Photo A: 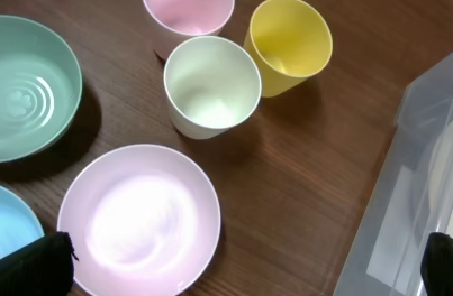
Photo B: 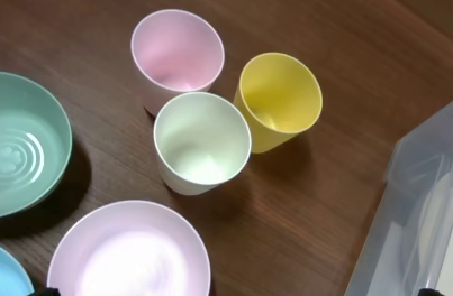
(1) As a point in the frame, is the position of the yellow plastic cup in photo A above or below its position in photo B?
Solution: above
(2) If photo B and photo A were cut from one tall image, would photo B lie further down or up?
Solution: up
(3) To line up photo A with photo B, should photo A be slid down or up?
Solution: down
